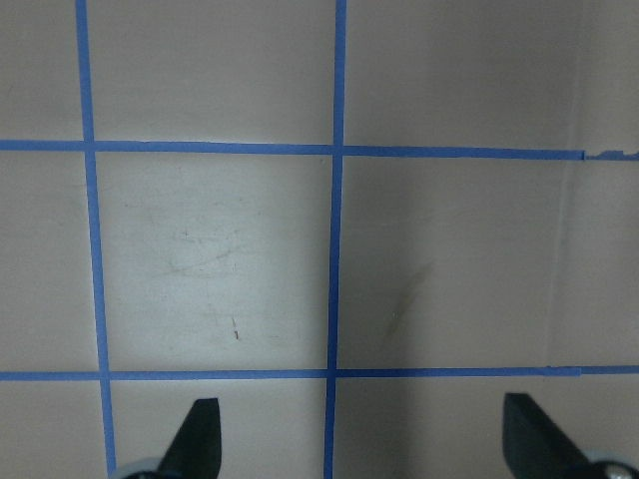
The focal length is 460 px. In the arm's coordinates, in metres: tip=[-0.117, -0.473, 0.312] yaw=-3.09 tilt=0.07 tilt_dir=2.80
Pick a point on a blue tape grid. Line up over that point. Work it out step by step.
Blue tape grid: at (87, 145)
Going straight down, the gripper lands at: (316, 253)
Gap right in the image ≈ -0.220 m
Gap up in the image ≈ 0.114 m
Image right, in the arm's axes = (cos(yaw), sin(yaw)) = (cos(-3.09), sin(-3.09)) = (-0.999, -0.052)
Image up, in the arm's axes = (-sin(yaw), cos(yaw)) = (0.052, -0.999)
Move = gap right × image right + gap up × image up = -0.220 × (-0.999, -0.052) + 0.114 × (0.052, -0.999) = (0.226, -0.102) m
Target = tip + move = (-0.117, -0.473) + (0.226, -0.102) = (0.109, -0.575) m
Distance to move = √(0.226² + (-0.102)²) = 0.248 m
Lined up before the move (within 0.02 m)? 0.248 ≥ 0.02, so no
